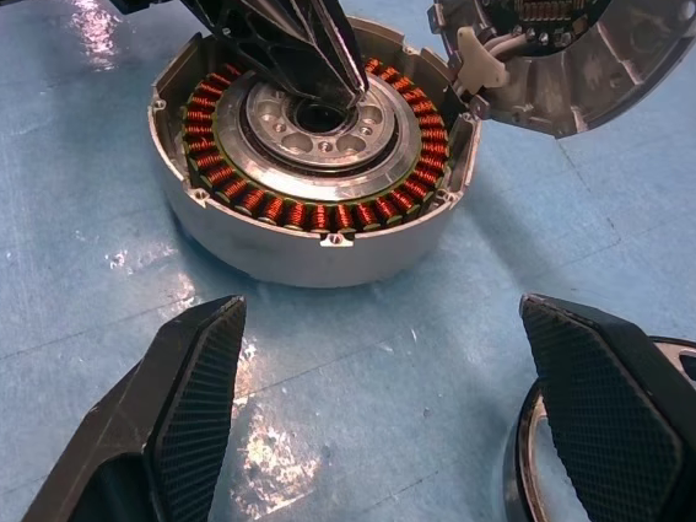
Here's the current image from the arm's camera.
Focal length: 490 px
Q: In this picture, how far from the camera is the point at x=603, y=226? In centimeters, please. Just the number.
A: 17.0
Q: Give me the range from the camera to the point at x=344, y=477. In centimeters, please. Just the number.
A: 11.8
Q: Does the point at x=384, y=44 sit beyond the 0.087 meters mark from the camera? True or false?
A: True
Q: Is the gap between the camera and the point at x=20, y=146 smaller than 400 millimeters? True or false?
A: True
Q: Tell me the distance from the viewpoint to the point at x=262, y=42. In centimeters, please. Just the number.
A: 13.3
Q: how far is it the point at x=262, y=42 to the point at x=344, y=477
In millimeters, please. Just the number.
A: 117
